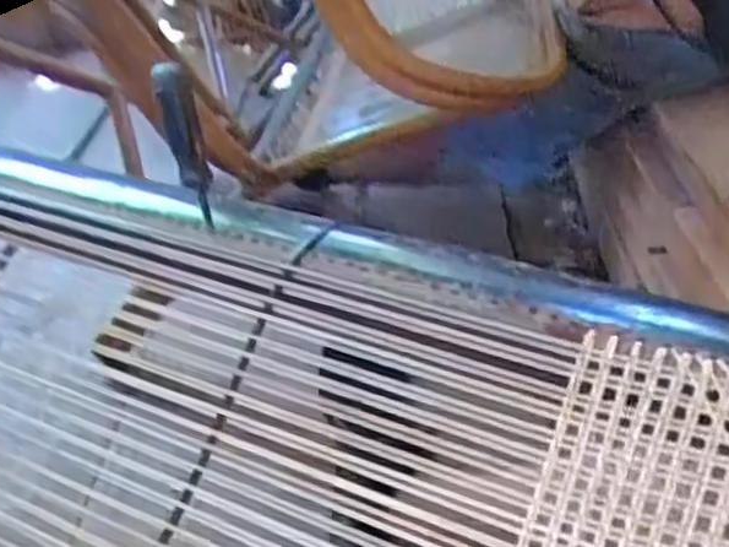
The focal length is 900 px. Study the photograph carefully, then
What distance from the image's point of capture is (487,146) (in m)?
1.313

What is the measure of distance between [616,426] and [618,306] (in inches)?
3.39

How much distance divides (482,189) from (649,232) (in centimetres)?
36.4

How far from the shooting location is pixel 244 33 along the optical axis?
7.321 ft

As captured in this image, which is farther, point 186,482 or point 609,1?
point 609,1

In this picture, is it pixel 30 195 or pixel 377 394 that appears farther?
pixel 30 195

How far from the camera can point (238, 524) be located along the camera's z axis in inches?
20.71

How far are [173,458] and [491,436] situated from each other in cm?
20.3

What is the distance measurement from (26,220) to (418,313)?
33.8 centimetres

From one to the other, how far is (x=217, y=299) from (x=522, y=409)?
0.721ft

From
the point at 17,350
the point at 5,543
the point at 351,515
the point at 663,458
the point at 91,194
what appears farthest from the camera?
the point at 91,194

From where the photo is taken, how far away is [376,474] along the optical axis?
1.658 feet

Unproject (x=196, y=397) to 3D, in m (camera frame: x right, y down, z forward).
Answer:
(-0.106, 0.079, 0.572)

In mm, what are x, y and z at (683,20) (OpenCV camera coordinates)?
(447, -355, 1248)

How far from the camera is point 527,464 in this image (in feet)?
1.553

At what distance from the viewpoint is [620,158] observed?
1363mm

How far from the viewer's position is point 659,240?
1.161 metres

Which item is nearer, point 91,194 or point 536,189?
point 91,194

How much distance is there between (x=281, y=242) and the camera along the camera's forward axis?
1.964 ft

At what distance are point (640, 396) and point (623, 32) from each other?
816mm

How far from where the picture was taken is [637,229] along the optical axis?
1303mm

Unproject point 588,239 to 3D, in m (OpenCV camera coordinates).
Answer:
(0.362, -0.054, 1.440)

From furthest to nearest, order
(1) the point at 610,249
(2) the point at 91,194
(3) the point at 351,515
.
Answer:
1. (1) the point at 610,249
2. (2) the point at 91,194
3. (3) the point at 351,515
